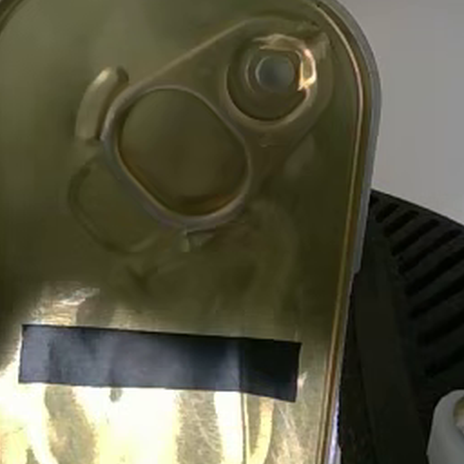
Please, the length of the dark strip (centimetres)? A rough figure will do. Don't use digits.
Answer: four centimetres
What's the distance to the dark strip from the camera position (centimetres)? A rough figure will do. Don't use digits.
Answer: ten centimetres
